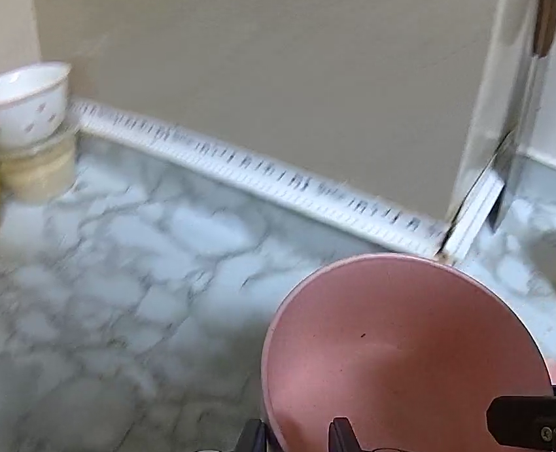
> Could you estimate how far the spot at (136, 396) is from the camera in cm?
29.6 cm.
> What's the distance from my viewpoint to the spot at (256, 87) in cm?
36.7 cm.
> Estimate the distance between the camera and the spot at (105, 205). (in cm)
47.2 cm.
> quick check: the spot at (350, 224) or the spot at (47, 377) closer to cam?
The spot at (47, 377).
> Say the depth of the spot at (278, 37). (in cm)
33.2 cm.
